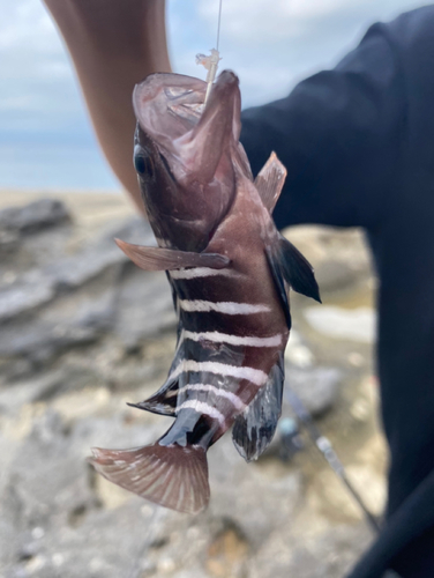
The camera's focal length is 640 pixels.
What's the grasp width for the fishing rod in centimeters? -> approximately 3 cm
